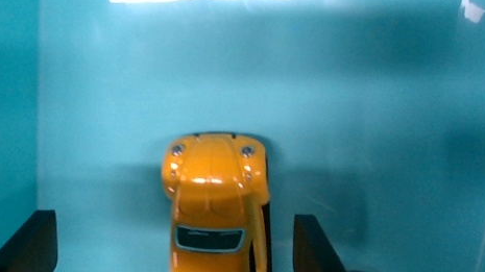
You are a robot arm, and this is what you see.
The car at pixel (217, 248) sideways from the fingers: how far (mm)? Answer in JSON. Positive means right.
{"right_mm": 17}
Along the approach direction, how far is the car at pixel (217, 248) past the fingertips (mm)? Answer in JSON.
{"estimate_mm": 8}
